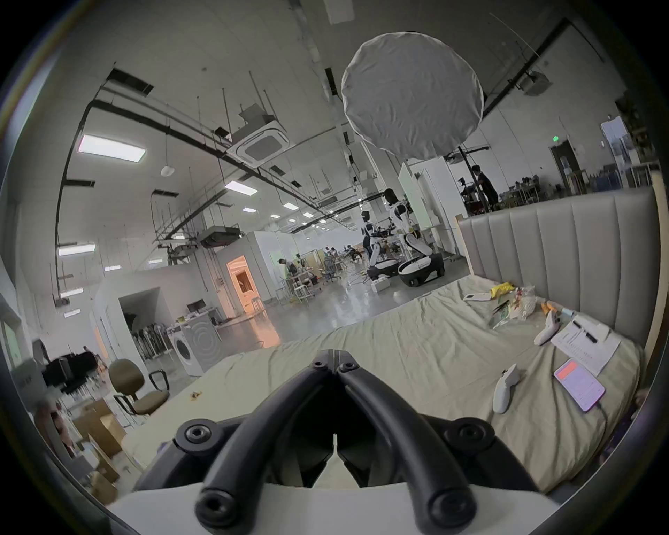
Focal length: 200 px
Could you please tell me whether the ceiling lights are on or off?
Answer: They are on.
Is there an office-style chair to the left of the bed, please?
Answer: Yes, there is.
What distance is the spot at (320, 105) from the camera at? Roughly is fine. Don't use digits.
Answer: Three thousand nine hundred one millimetres.
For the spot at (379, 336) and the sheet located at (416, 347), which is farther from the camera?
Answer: The spot at (379, 336).
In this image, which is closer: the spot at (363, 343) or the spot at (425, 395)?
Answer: The spot at (425, 395).
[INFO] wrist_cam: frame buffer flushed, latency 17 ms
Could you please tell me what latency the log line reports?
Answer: The log line reports a latency of 17 ms.
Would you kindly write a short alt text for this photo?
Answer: A wide-angle view past a black gripper shows a bed with a grey headboard in a large, bright indoor workspace.
